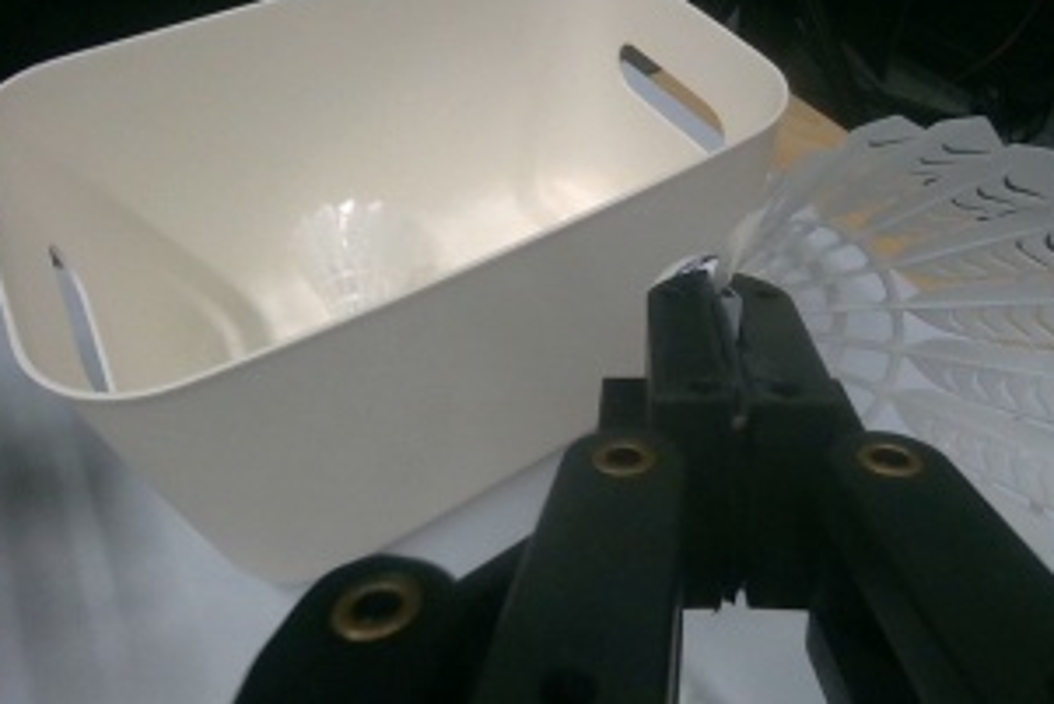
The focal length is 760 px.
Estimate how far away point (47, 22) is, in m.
1.04
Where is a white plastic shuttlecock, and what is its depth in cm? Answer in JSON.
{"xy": [919, 236], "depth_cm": 16.0}
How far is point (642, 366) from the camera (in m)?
0.33
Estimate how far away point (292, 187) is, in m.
0.37
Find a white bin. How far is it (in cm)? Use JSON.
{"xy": [383, 145], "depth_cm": 38.7}
